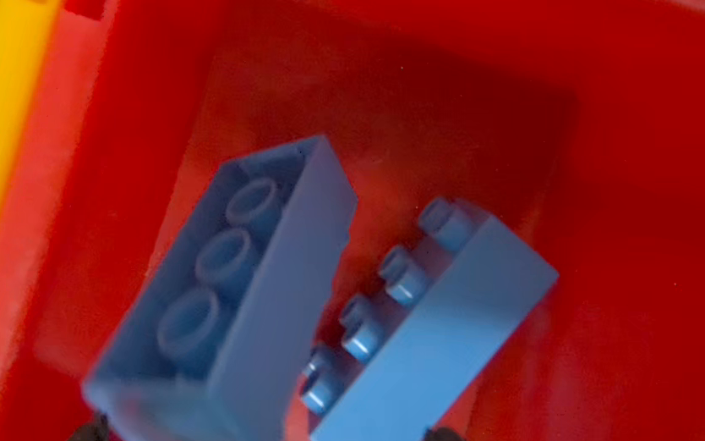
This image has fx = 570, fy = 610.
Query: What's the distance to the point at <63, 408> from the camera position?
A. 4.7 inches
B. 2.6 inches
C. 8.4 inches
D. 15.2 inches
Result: A. 4.7 inches
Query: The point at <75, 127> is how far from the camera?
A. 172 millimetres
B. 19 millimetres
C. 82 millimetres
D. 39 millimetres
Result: C. 82 millimetres
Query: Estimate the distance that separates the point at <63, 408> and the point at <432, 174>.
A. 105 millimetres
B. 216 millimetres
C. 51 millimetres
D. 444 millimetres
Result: A. 105 millimetres
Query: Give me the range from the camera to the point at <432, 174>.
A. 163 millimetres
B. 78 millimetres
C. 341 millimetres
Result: A. 163 millimetres
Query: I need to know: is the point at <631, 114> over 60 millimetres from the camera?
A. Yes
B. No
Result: A. Yes
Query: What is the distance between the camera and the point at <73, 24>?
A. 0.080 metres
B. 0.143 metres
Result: A. 0.080 metres
